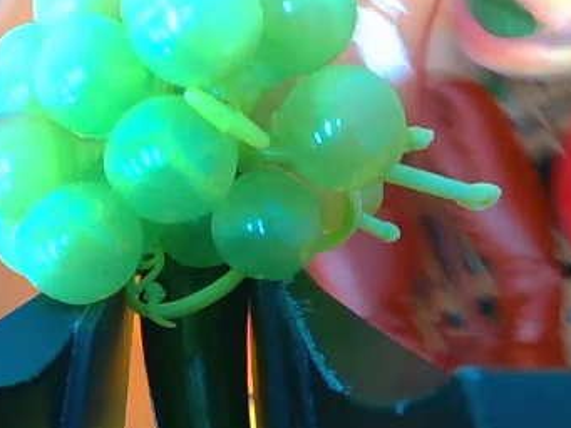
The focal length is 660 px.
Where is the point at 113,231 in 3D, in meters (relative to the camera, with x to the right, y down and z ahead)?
(-0.025, 0.003, 0.093)

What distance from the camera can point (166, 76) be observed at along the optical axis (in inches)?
3.53

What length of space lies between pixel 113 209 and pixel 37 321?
19 millimetres

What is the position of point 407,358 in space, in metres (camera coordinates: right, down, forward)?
(0.014, 0.017, 0.082)

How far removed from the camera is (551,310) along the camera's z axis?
0.816 ft

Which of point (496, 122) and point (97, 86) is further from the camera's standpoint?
point (496, 122)

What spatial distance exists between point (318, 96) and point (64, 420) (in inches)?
2.30

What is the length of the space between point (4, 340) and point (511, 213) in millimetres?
214

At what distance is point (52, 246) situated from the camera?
90 millimetres

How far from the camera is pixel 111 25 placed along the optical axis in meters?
0.095

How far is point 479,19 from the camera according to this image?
0.783 ft

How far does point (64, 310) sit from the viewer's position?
0.304 ft

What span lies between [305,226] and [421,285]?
163 mm

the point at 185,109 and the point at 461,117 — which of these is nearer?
the point at 185,109

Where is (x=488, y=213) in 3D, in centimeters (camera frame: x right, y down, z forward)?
(7.6, -0.1, 25.8)

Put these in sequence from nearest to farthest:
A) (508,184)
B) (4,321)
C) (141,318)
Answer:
(4,321) < (141,318) < (508,184)

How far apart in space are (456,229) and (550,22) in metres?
0.082

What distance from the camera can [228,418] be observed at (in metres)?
0.115

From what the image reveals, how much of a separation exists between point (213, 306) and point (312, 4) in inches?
2.12

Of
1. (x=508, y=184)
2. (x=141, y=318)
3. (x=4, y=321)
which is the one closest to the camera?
(x=4, y=321)

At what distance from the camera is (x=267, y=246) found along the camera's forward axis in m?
0.101

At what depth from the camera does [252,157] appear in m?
0.102

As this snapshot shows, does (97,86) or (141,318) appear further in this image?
(141,318)
